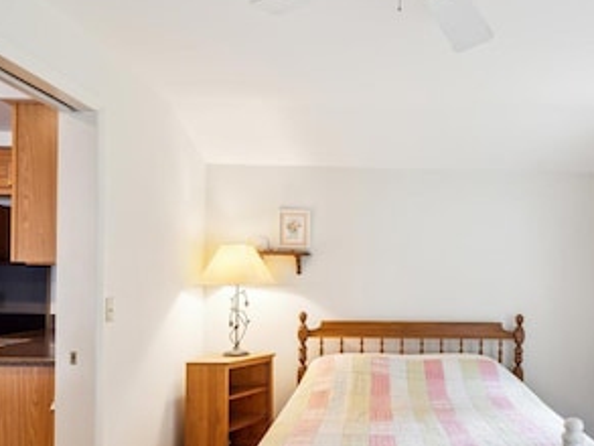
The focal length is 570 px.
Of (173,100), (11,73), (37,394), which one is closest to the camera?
(11,73)

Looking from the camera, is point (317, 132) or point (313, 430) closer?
point (313, 430)

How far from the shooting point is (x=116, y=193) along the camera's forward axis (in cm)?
302

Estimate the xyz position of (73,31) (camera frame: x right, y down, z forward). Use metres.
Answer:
(-0.89, -0.78, 2.70)

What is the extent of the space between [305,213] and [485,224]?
1332 millimetres

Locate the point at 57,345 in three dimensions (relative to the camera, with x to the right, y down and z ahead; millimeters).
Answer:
(-1045, 568, 2800)

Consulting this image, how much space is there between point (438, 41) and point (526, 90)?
83cm

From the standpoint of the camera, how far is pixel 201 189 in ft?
14.3

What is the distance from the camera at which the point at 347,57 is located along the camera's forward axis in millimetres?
2799

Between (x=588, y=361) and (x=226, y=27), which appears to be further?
(x=588, y=361)

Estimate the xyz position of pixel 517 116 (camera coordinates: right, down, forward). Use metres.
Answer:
(1.43, -0.69, 3.58)

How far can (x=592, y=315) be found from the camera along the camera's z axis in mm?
3869

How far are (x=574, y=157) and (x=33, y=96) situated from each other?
323cm

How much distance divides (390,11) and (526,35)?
0.61 meters

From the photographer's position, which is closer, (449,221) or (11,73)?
(11,73)

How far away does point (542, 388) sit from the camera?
3.87 metres

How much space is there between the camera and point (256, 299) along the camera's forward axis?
4331mm

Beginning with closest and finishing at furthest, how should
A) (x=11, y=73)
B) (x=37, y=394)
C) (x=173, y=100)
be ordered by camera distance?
1. (x=11, y=73)
2. (x=37, y=394)
3. (x=173, y=100)

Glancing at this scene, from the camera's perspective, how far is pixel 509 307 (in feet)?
13.0

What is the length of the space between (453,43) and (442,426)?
166cm

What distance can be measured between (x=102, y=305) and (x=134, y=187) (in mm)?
708

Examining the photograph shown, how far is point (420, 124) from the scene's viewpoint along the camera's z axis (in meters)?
3.81

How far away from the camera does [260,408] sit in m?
4.05
